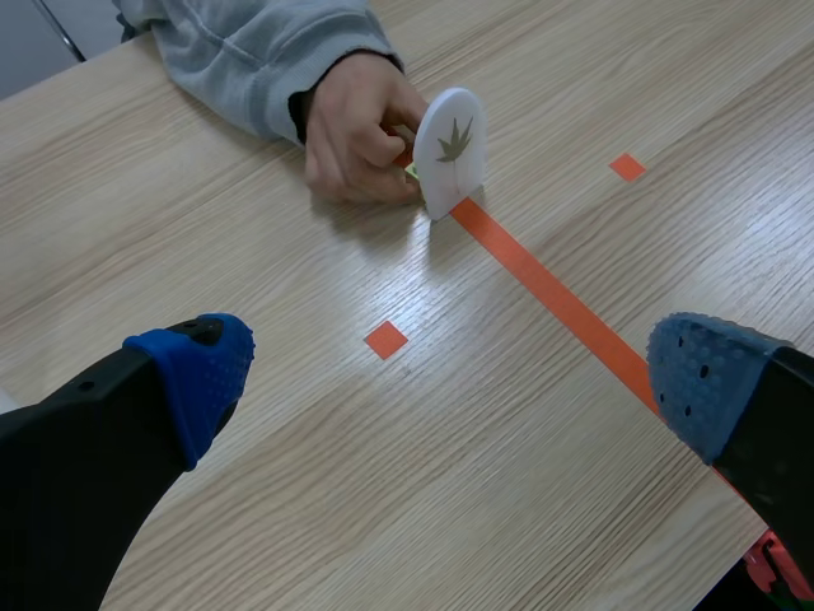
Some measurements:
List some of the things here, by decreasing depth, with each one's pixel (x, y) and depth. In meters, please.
1. red object: [626, 166], 0.361 m
2. red object: [543, 284], 0.322 m
3. red object: [386, 339], 0.312 m

